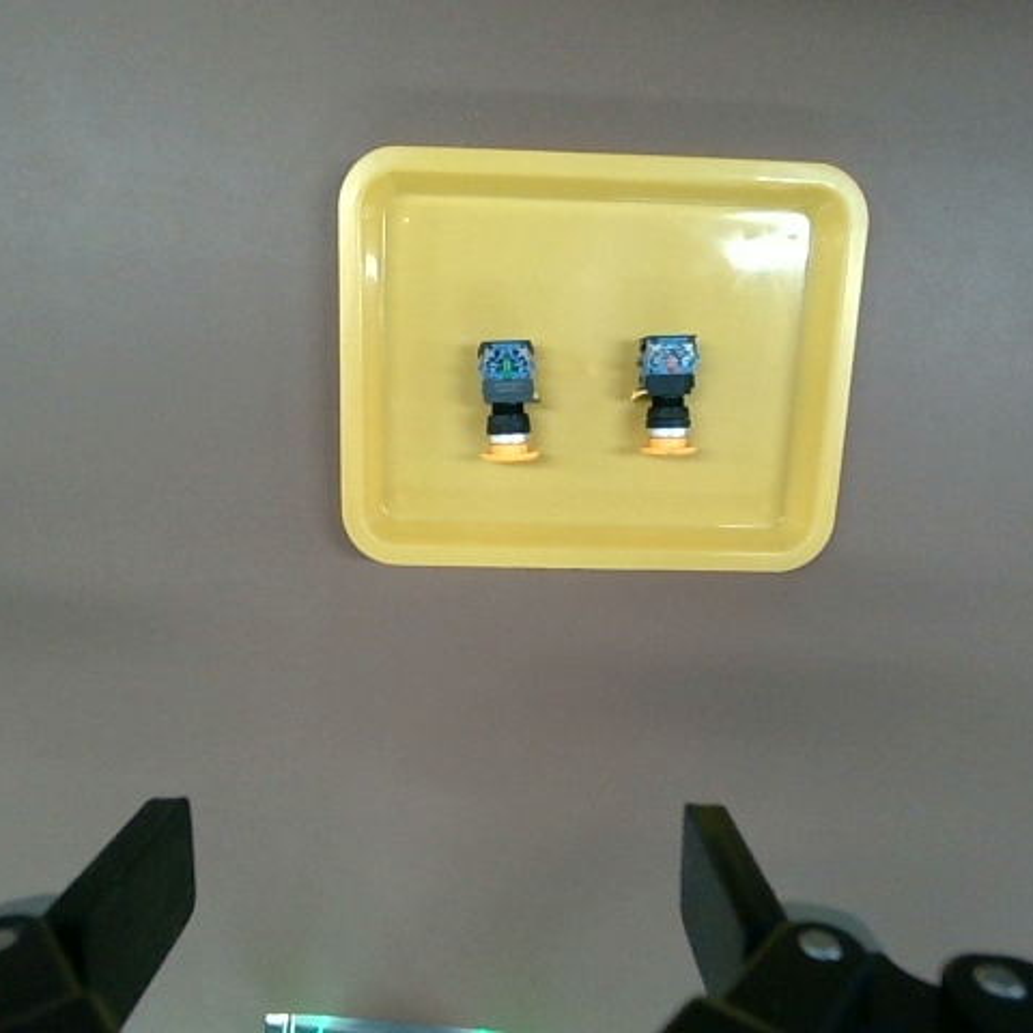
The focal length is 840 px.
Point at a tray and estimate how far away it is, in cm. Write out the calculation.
Location: (582, 549)
Edge pixels: (339, 355), (851, 365)
Apparent size = sqrt((851 - 339)^2 + (365 - 355)^2) = 512 px
True size ≈ 33.4 cm
Distance from the camera = focal length * true size / apparent size = 840 * 33.4 / 512 = 54.8 cm
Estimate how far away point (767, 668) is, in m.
0.612
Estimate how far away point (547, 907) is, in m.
0.648
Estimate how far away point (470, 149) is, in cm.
51.0
